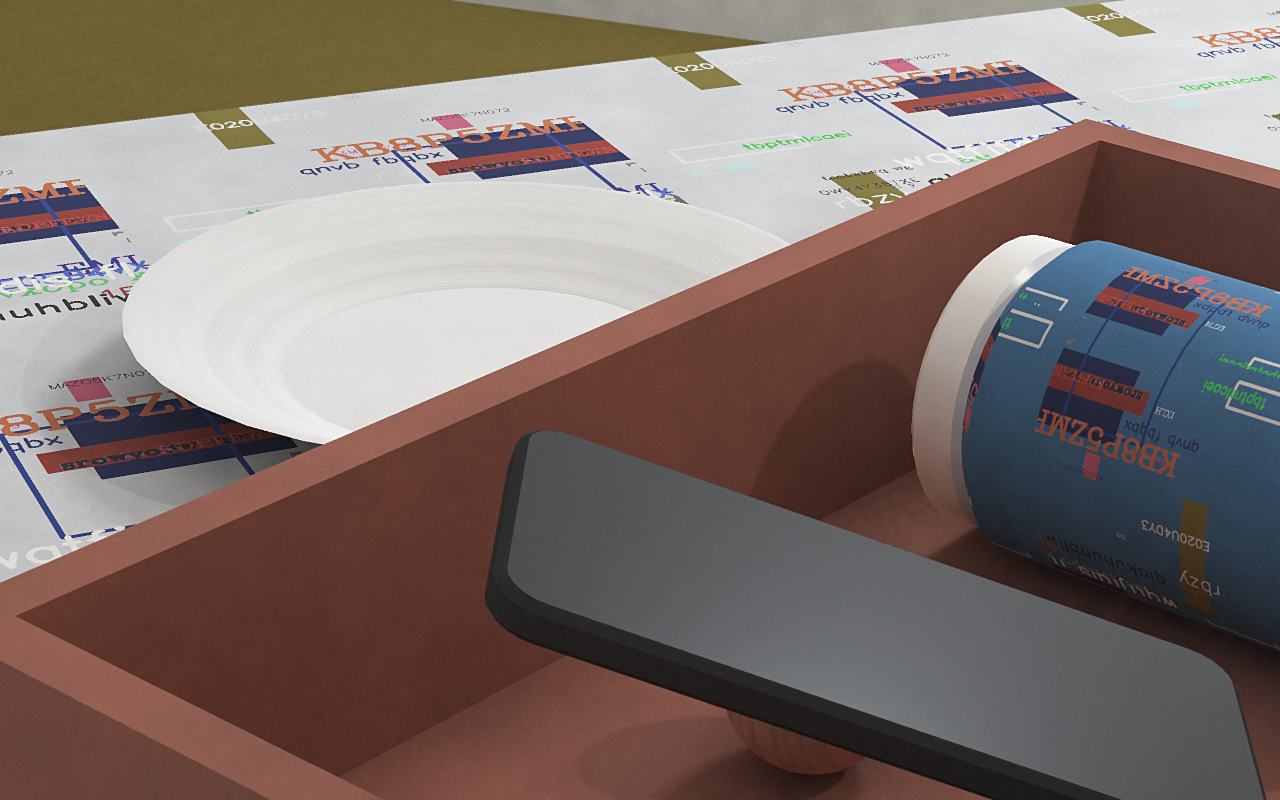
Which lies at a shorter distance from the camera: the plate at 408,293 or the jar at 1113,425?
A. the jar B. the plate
A
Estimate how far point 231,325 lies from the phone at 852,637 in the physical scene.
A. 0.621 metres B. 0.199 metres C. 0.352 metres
C
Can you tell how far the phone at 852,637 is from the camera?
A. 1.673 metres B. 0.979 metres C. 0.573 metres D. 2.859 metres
C
